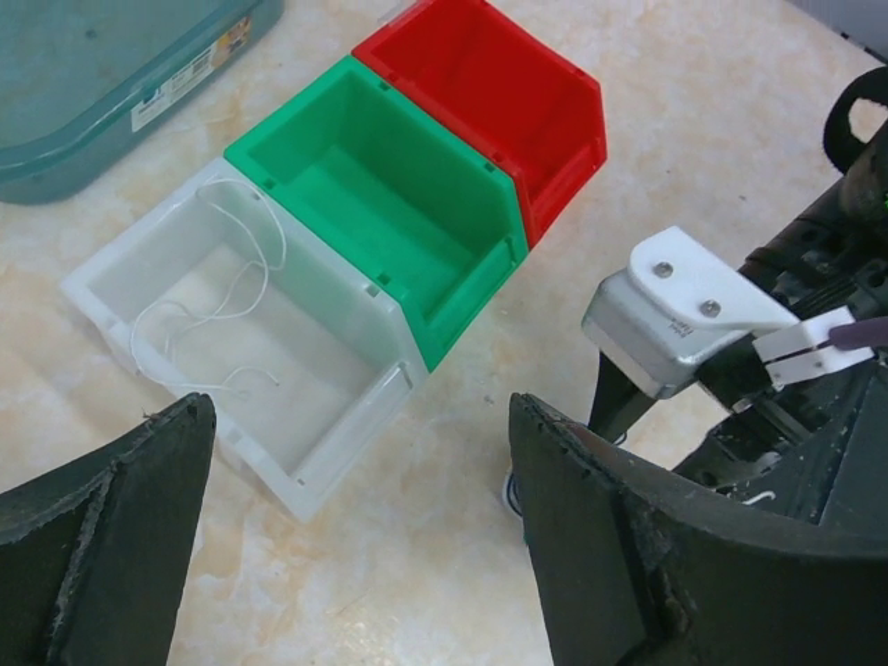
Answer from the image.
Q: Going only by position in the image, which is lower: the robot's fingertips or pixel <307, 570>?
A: Pixel <307, 570>.
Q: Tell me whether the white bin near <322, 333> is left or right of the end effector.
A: Left.
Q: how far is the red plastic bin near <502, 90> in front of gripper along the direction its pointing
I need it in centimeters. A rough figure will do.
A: Approx. 37 cm.
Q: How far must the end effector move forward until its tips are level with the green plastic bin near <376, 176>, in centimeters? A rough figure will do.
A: Approx. 31 cm.
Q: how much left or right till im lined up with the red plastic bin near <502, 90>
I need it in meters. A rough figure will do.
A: Right 0.11 m.
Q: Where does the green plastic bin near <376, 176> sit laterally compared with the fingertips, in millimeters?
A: Right 13 mm.
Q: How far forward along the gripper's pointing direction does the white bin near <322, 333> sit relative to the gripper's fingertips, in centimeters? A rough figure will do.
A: Approx. 18 cm.
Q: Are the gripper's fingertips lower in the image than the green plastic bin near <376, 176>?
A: Yes.
